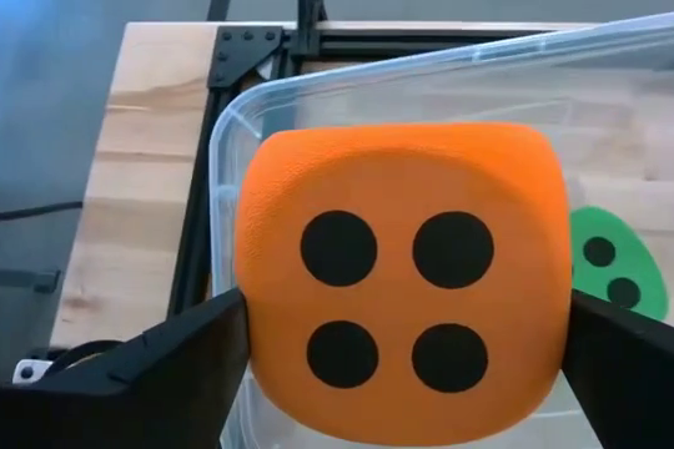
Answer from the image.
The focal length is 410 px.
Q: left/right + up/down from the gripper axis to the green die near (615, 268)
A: 0.128 meters to the right, 0.041 meters down
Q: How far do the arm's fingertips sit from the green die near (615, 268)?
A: 0.170 meters
